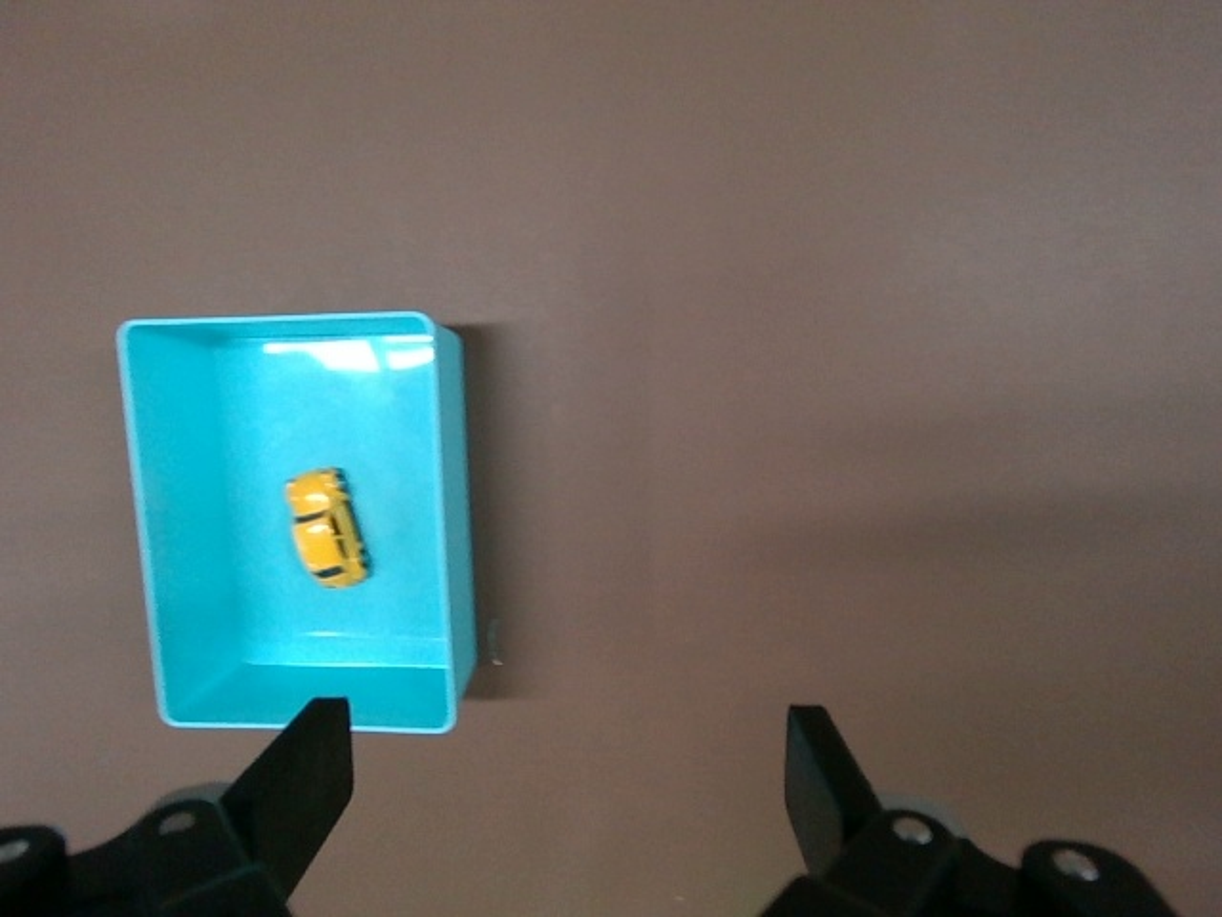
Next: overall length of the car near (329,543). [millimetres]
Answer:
104 mm
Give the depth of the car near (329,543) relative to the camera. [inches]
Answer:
24.9 in
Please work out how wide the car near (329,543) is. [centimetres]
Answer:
5.1 cm
